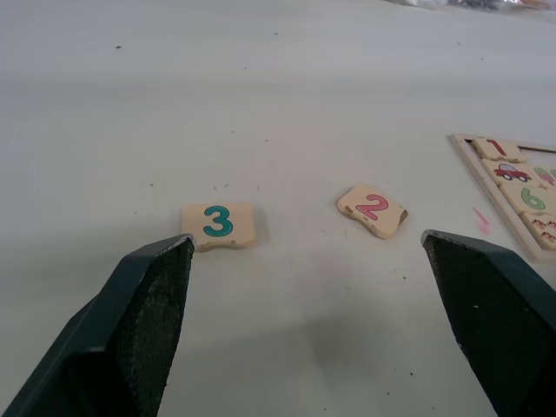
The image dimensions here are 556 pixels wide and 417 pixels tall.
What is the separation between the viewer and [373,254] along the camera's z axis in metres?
0.175

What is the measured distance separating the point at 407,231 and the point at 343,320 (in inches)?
2.82

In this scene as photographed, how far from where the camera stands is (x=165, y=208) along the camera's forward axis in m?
0.174

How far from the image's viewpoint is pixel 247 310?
14.3 cm

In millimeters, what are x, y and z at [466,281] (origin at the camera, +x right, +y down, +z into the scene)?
(45, 18, 82)

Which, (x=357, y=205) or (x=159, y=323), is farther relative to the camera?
(x=357, y=205)

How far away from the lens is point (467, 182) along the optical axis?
0.771ft

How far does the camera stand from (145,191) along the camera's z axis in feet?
0.590

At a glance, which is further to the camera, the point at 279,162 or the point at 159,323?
the point at 279,162

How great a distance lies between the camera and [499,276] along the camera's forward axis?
70mm

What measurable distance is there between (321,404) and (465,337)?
63 mm

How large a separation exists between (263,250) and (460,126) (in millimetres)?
220

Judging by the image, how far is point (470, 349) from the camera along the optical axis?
80 mm

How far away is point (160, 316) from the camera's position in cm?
7.4

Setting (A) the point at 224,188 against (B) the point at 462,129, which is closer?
(A) the point at 224,188

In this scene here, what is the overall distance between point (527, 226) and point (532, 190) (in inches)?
1.50

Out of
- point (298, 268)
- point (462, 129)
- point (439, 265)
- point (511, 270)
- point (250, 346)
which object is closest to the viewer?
point (511, 270)

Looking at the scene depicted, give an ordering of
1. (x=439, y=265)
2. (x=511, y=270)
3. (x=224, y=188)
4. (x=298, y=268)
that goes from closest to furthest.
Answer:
(x=511, y=270) < (x=439, y=265) < (x=298, y=268) < (x=224, y=188)

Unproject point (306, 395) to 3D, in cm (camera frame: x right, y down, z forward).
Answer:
(1.0, 6.8, 12.3)

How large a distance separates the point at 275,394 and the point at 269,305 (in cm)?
3.5

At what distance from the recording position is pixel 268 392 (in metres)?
0.121

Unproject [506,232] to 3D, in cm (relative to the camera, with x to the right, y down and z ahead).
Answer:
(13.8, 1.5, 20.5)

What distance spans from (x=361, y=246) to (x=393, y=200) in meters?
0.042
